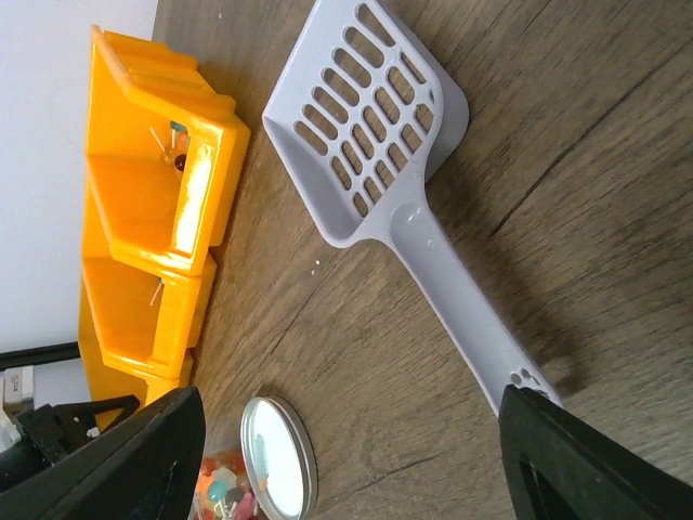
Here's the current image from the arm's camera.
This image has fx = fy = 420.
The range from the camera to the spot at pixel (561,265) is 13.7 cm.
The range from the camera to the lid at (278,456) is 29.0 cm.
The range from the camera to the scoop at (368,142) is 20.4 cm.
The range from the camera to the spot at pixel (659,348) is 11.7 cm.
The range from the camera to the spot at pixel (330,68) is 22.0 cm.
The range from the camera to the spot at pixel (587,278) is 13.1 cm.
